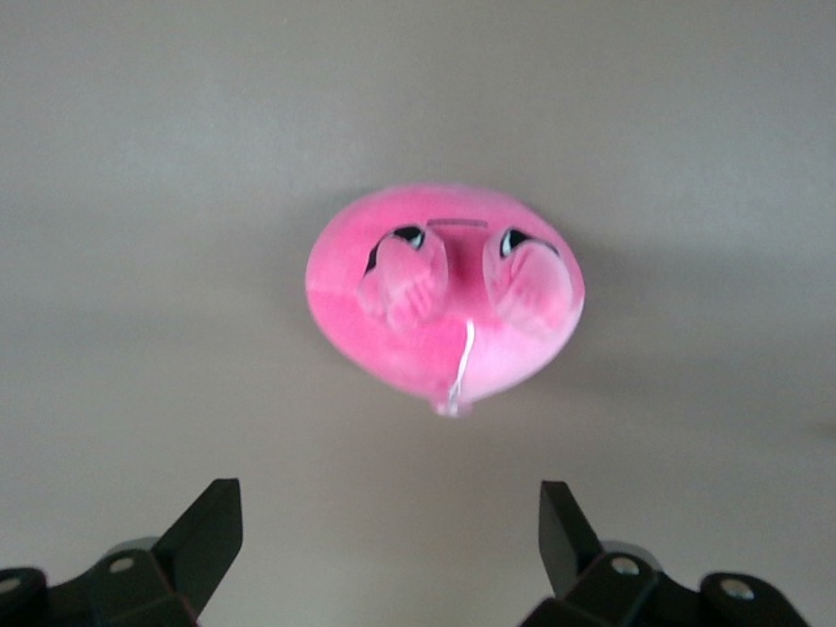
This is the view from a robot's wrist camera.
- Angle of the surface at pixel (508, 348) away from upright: 61 degrees
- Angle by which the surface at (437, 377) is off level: 39 degrees
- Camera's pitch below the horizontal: 78 degrees
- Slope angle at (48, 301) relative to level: 0 degrees
